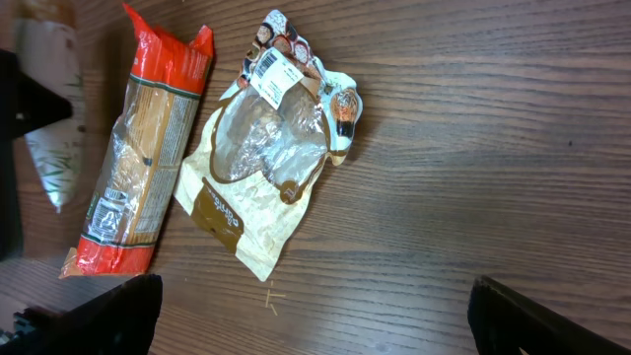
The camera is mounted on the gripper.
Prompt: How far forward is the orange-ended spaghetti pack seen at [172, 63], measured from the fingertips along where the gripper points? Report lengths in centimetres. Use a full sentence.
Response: For the fingertips to be even with the orange-ended spaghetti pack, the arm must advance 24 centimeters.

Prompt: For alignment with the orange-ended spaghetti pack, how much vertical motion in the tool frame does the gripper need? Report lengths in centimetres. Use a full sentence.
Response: The end-effector-frame vertical offset from the gripper line to the orange-ended spaghetti pack comes out to 4 centimeters up.

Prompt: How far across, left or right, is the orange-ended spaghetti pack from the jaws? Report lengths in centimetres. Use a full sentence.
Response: I need to move sideways to line up with the orange-ended spaghetti pack, and the move is 13 centimeters to the left.

